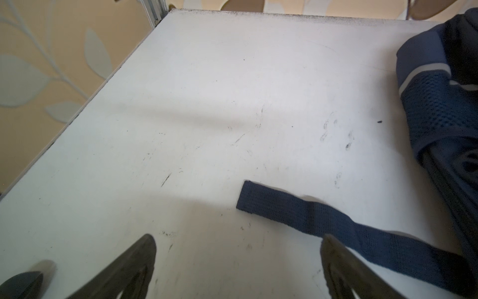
Approach-axis distance from fingertips to the backpack strap near x=323, y=220, please. [m] No need to be exact. Just the number.
Answer:
0.03
How far left or right of the fingertips is the backpack strap near x=323, y=220, in m? No need to be exact.
Answer:
right 0.07
